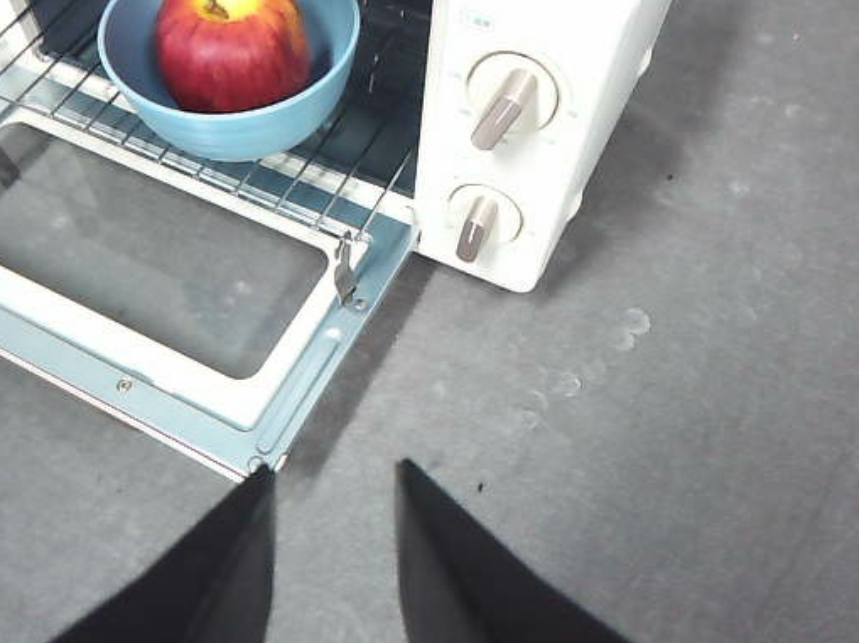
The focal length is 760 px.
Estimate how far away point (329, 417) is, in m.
0.39
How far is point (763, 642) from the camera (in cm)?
32.9
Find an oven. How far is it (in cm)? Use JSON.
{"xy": [189, 291], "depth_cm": 43.7}
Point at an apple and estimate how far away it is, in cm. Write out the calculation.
Position in the image: (230, 41)
Endpoints: (155, 50), (302, 26)
Size in the image = sqrt((302 - 155)**2 + (50 - 26)**2) = 149 px
Physical size ~ 6.8 cm
Distance from the camera = focal length * physical size / size in the image = 760 * 6.8 / 149 = 34.7 cm
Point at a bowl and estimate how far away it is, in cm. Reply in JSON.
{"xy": [264, 130], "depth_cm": 33.6}
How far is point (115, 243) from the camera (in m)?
0.46
